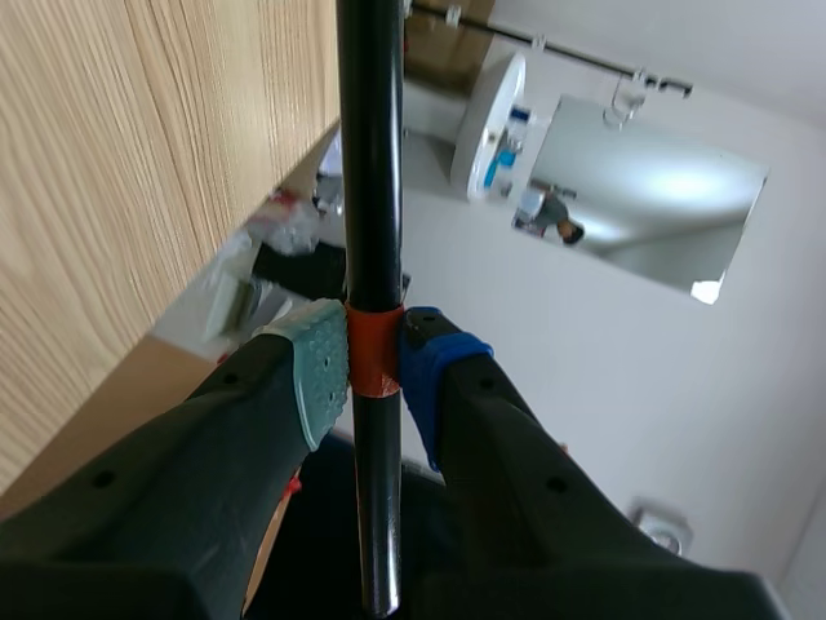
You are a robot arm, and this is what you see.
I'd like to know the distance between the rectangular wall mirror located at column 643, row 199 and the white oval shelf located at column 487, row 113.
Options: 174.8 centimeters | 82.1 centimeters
82.1 centimeters
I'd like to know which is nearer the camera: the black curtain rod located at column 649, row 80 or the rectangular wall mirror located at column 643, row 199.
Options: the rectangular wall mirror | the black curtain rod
the black curtain rod
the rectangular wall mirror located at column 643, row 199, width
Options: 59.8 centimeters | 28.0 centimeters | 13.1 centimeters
59.8 centimeters
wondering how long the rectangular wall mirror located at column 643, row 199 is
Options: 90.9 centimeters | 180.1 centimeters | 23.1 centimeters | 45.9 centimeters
90.9 centimeters
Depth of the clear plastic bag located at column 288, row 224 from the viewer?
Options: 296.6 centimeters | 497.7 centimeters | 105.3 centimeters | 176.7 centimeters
176.7 centimeters
